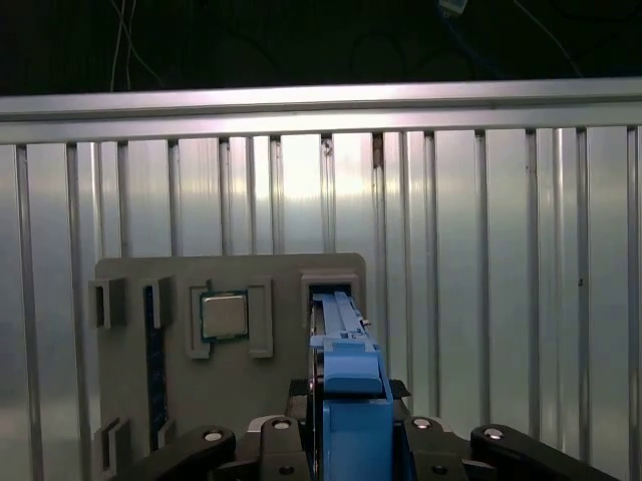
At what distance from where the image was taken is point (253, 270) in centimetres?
30.2

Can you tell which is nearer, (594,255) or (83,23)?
(594,255)

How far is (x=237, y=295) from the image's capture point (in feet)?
0.98

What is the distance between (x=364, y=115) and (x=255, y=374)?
217mm

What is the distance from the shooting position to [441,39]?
111.3 centimetres

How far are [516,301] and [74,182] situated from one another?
0.36 m

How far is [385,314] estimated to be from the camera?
1.029 ft

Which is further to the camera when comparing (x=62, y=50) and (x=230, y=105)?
(x=62, y=50)

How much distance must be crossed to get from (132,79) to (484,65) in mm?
998

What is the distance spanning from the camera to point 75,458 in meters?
0.32

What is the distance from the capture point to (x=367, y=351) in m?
0.14

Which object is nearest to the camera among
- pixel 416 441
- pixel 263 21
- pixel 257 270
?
pixel 416 441

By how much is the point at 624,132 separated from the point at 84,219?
1.414 feet

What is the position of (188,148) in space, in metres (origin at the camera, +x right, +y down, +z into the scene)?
(-0.102, -0.075, 0.310)

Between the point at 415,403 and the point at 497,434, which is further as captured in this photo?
the point at 415,403

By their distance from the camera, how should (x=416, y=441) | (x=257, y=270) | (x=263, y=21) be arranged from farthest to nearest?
(x=263, y=21) → (x=257, y=270) → (x=416, y=441)

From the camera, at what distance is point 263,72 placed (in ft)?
3.66

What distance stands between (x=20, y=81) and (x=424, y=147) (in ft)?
4.28

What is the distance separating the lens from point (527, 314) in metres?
0.31

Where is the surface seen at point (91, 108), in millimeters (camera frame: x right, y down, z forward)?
(-176, -106, 306)

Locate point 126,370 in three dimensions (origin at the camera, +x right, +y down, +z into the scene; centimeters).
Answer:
(-14.8, 9.7, 30.5)

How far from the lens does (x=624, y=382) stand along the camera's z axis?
31.5 centimetres

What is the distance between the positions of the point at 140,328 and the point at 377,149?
0.753ft
